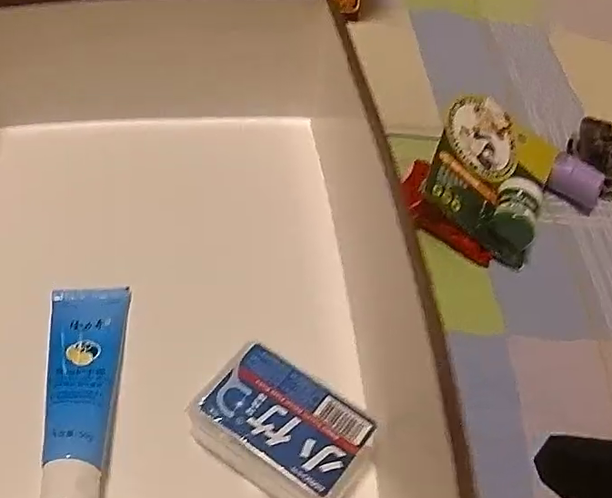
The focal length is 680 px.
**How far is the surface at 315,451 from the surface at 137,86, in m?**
0.28 m

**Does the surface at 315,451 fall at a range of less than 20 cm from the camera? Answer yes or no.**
no

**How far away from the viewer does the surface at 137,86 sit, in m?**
0.46 m

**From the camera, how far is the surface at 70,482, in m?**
0.29 m

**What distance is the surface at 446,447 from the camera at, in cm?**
24 cm

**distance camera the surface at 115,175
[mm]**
447 mm

